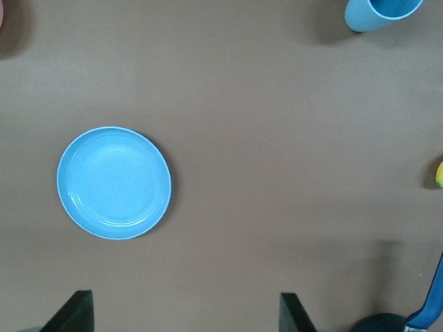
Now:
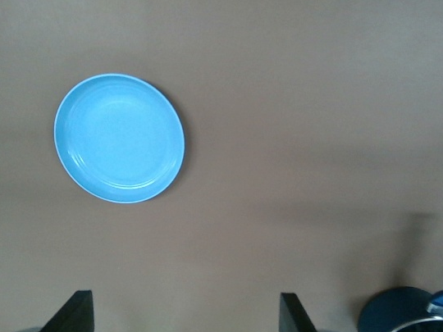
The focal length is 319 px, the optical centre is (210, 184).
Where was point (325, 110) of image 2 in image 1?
[292, 152]
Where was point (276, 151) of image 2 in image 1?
[253, 188]
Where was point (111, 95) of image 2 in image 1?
[107, 144]
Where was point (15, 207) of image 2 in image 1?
[18, 247]
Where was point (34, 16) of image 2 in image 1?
[44, 82]
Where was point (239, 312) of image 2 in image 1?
out of view
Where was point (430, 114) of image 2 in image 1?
[383, 152]
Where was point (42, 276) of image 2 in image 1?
[38, 315]
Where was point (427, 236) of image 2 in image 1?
[397, 263]
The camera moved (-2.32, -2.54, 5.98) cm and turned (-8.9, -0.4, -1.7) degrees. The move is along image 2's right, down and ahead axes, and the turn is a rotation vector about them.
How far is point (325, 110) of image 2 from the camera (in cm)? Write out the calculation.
Match in image 1: (292, 152)
Lens distortion: small
Corrected for the turn = (292, 152) rotated by (8.9, 0.4, 1.7) degrees = (298, 103)
Disparity in x = 298 - 325 = -27 px
Pixels from centre = 298 - 210 = 88 px
Depth = (focal length × move right - pixels from centre × move ahead) / disparity = (319 × (-2.32) - 88 × 5.98) / (-27) = (-740.08 - 526.24) / (-27) = -1266.32 / (-27) = 46.9 cm
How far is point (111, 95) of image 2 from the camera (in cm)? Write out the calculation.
Match in image 1: (107, 144)
Lens distortion: small
Corrected for the turn = (107, 144) rotated by (8.9, 0.4, 1.7) degrees = (108, 89)
Disparity in y = 89 - 95 = -6 px, too small to triangulate
Depth ≈ 46.9 cm
